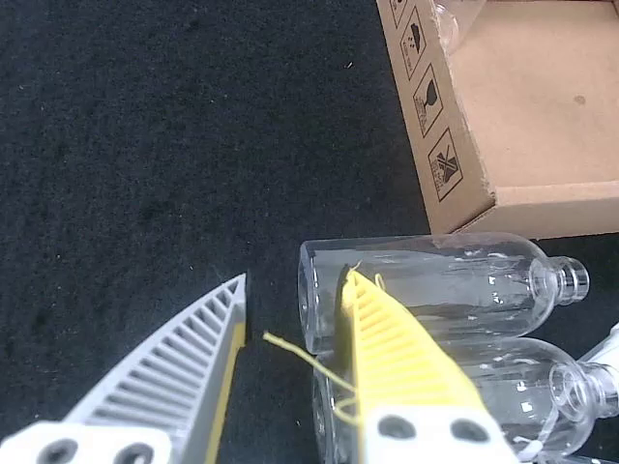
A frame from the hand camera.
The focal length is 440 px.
Input: Would you say the spot at pixel (x=350, y=94) is behind the spot at pixel (x=488, y=429), depth-wise, from the camera's view? Yes or no?
Output: Yes
Input: From where this photo was taken, how far away is the spot at pixel (x=591, y=114)?
Output: About 9.7 inches from the camera.
Input: Which one is less deep in the scene, the spot at pixel (x=332, y=73) or the spot at pixel (x=63, y=405)?
Output: Pretty sure it's the spot at pixel (x=63, y=405).
Input: Quick one: how much further out is the spot at pixel (x=585, y=73) than the spot at pixel (x=371, y=302)?
Output: Estimated 5.7 inches.
Input: What's the 3D distance the spot at pixel (x=591, y=114) to the spot at pixel (x=585, y=73)?
Output: Looks like 1.2 inches.
